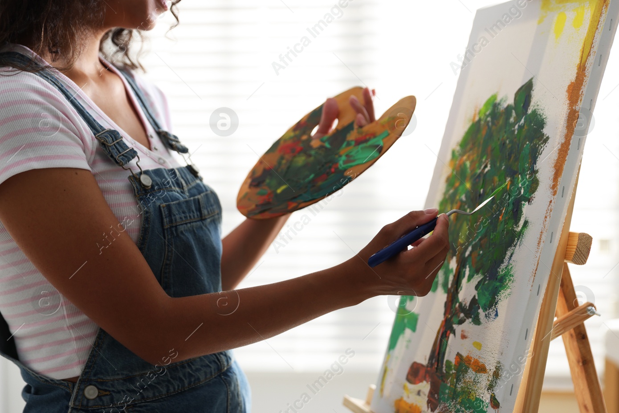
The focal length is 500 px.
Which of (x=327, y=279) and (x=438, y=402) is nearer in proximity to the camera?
(x=327, y=279)

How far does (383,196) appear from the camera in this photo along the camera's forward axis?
1.73 m

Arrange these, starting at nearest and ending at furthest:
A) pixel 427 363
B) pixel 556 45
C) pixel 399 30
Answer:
pixel 556 45 → pixel 427 363 → pixel 399 30

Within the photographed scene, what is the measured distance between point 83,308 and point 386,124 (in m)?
0.53

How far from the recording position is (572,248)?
68cm

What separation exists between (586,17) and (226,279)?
786 millimetres

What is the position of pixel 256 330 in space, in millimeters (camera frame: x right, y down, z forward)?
(-71, 167, 673)

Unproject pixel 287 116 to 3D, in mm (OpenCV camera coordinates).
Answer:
(-77, -309, 1728)

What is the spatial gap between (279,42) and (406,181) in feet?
2.08

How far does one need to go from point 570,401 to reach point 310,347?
972 mm

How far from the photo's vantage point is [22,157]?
589 mm

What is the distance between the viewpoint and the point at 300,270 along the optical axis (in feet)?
5.77

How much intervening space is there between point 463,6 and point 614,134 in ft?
2.20

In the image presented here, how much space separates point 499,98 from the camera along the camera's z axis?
0.85m

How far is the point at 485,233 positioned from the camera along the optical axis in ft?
2.57

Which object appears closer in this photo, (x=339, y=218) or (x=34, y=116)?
(x=34, y=116)

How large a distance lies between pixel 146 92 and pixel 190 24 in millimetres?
798

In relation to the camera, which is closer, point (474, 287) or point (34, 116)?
point (34, 116)

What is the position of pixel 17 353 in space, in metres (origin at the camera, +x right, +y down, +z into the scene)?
(-0.46, 0.23, 0.79)

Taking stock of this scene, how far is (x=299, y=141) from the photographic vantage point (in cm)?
103

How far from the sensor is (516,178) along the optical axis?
2.43 feet

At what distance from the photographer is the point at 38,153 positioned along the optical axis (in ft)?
1.96

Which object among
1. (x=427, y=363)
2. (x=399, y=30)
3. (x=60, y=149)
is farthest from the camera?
(x=399, y=30)
